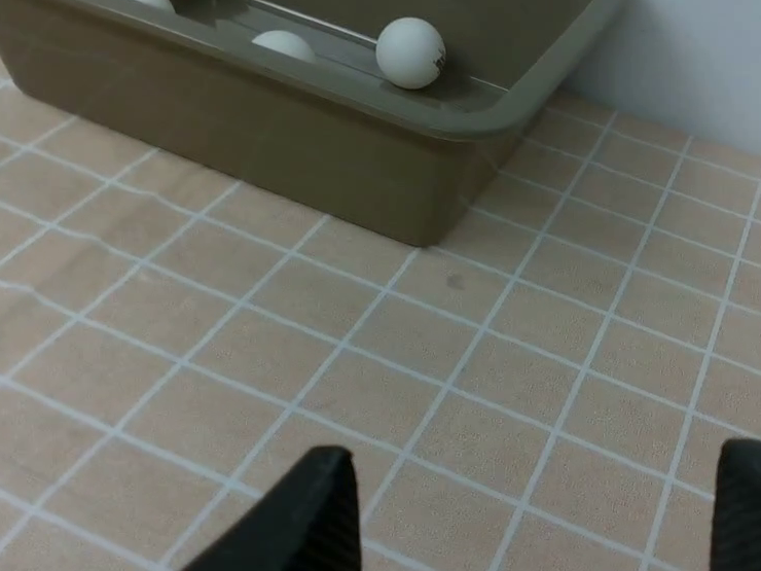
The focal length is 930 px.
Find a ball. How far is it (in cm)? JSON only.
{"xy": [411, 49], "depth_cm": 52.7}
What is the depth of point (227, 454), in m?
0.338
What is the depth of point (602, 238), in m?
0.475
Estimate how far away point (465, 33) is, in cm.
56.3
